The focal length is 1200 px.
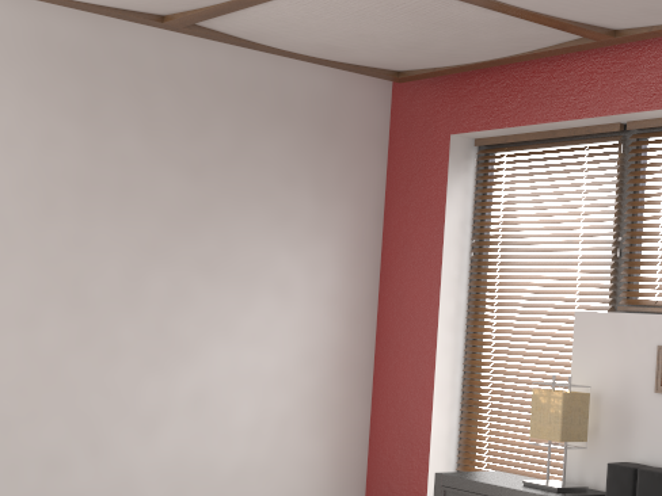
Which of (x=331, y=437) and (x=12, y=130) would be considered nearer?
(x=12, y=130)

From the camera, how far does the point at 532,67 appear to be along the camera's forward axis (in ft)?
19.5

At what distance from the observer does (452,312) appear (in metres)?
6.37

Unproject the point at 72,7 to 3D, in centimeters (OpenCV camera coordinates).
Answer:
(-112, -104, 524)

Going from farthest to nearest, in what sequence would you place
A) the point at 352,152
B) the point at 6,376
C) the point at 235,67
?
the point at 352,152
the point at 235,67
the point at 6,376

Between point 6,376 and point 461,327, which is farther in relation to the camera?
point 461,327

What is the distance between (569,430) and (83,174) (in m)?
2.49

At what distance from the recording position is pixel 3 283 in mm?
5362

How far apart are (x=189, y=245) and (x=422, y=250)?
129 centimetres

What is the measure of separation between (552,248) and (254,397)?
66.7 inches

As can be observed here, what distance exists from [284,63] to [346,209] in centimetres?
86

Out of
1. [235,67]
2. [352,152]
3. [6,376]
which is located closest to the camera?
[6,376]

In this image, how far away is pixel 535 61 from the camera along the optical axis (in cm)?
594

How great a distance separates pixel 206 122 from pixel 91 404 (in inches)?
59.5

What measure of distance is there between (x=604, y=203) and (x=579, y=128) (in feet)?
1.32

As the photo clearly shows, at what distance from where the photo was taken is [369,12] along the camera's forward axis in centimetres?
495

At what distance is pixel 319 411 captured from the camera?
6448 mm

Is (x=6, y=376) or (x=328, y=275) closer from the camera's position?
(x=6, y=376)

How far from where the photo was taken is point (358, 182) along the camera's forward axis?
6626 millimetres

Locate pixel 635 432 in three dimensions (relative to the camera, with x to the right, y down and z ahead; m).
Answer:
(1.30, 0.79, 5.13)

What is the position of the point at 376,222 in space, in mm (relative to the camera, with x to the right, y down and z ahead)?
(252, -138, 6701)

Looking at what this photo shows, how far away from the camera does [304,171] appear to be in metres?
6.40

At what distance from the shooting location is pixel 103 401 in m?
5.66
